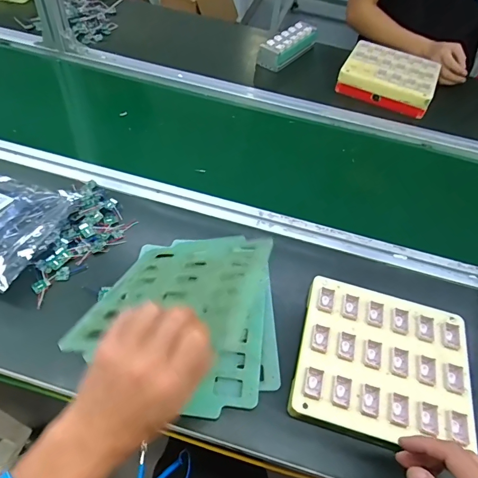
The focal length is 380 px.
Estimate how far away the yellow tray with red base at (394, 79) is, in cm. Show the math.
Edge pixels: (342, 66), (434, 94)
Real size ≈ 22.0 cm
Apparent size = √((434 − 342)² + (94 − 66)²) = 96 px
Depth = focal length × real size / apparent size = 380 × 22.0 / 96 = 87.1 cm
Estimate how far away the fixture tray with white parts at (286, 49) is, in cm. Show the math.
Edge pixels: (257, 65), (316, 27)
Real size ≈ 17.0 cm
Apparent size = √((316 − 257)² + (65 − 27)²) = 70 px
Depth = focal length × real size / apparent size = 380 × 17.0 / 70 = 92.3 cm
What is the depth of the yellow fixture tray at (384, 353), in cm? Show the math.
Edge pixels: (298, 352), (473, 400)
Real size ≈ 21.5 cm
Apparent size = √((473 − 298)² + (400 − 352)²) = 181 px
Depth = focal length × real size / apparent size = 380 × 21.5 / 181 = 45.1 cm
